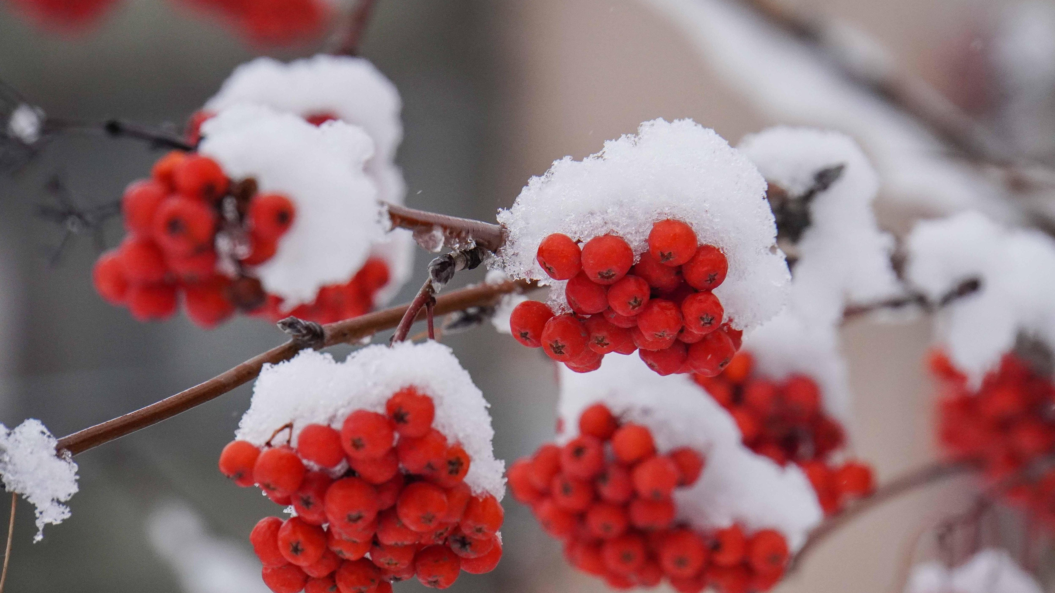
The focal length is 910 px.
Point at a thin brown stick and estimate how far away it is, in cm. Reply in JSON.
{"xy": [276, 357], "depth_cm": 19.3}
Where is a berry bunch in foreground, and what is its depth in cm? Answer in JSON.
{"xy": [211, 250], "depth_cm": 15.9}
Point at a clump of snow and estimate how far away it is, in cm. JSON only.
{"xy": [652, 197], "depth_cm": 17.5}
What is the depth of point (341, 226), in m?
0.17
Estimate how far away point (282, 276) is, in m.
0.17
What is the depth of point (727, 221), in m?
0.18
